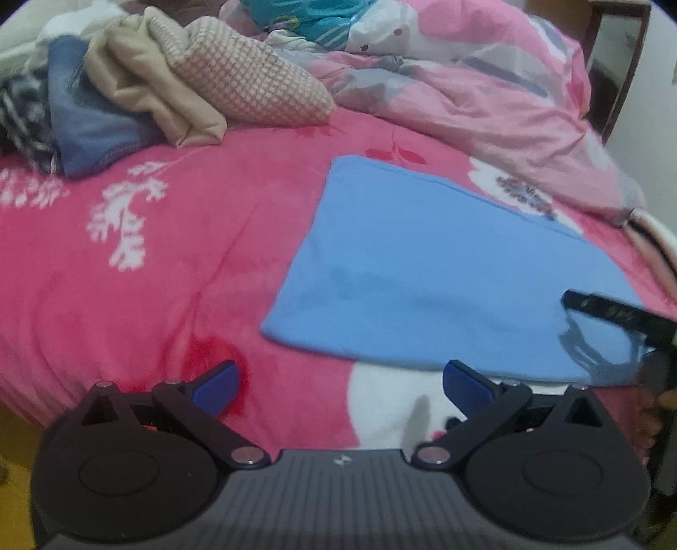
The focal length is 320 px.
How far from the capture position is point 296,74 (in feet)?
1.39

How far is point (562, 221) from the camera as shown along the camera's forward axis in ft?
1.51

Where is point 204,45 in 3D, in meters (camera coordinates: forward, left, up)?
(0.268, 0.164, 0.291)

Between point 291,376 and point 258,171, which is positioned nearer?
point 291,376

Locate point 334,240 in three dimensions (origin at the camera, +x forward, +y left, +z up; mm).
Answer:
(238, 5, 36)

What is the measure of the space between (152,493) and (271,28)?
95.2 centimetres

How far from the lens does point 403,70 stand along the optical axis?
0.62 meters

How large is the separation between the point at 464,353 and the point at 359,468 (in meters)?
0.15

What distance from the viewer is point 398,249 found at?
9.95 inches

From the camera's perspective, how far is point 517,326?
22.0 cm

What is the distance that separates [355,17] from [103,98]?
663mm

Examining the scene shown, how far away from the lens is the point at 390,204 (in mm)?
306

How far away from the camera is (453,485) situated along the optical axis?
0.05m

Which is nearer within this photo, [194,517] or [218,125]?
[194,517]

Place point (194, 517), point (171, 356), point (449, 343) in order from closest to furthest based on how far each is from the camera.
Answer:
1. point (194, 517)
2. point (171, 356)
3. point (449, 343)

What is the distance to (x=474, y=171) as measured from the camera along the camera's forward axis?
0.50 m

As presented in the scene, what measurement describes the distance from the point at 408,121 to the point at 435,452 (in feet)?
2.07

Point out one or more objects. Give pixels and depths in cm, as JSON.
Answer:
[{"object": "pink bedspread", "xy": [169, 262], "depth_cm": 19.2}]
